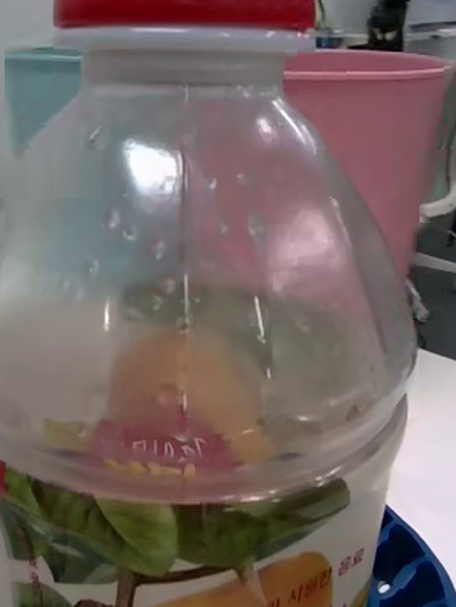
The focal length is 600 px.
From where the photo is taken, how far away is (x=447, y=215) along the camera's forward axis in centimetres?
333.8

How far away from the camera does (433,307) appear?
2425 millimetres

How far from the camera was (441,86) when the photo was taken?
329 mm

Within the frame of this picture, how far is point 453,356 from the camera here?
6.877ft

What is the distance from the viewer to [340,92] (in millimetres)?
302

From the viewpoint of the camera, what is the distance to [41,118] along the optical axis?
406 millimetres

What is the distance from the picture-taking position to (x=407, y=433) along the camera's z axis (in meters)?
0.398

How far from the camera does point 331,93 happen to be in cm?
30.2

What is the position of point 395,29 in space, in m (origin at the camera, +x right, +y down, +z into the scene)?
(0.226, -0.372, 0.830)

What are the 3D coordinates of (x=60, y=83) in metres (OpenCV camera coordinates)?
(-0.112, -0.147, 0.389)

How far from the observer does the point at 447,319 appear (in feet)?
7.664
